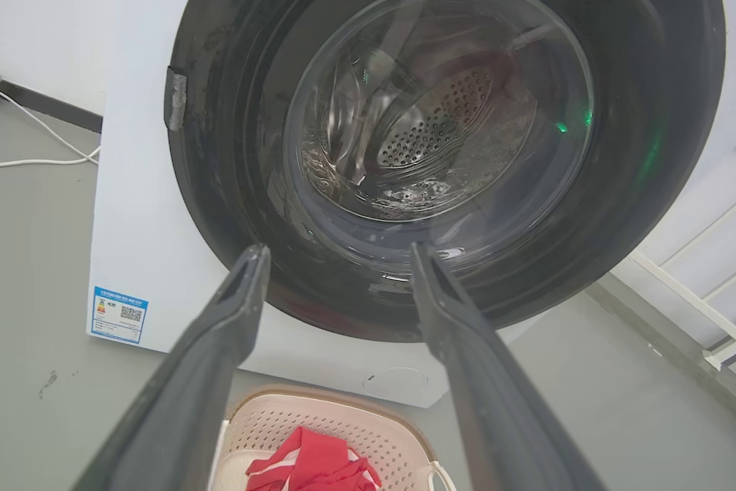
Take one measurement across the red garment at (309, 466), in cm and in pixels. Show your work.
Physical size ≈ 17.7 cm
Endpoints: (249, 466), (370, 466)
Apparent size = 370 - 249 = 121 px
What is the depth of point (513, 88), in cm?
36.8
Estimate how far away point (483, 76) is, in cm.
36.5
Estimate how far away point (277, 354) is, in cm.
57.4
